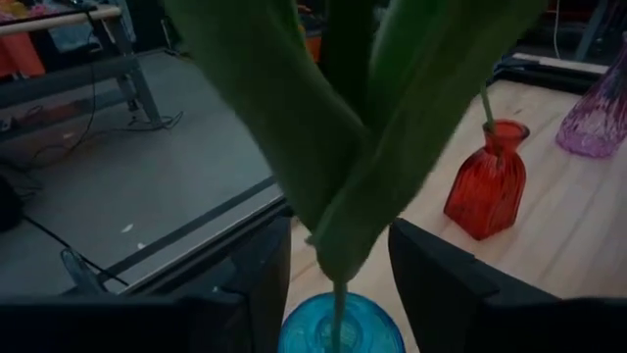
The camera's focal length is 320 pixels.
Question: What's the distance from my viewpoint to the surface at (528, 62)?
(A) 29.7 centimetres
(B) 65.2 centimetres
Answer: B

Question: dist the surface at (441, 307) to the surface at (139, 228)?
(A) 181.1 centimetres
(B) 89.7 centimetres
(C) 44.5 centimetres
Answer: A

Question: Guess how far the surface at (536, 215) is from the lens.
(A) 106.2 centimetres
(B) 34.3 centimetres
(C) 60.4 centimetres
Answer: B

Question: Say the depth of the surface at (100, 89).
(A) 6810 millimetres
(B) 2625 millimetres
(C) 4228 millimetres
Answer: B

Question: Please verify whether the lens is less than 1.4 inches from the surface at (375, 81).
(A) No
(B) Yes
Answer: A

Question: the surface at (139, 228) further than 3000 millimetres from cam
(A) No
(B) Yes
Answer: A

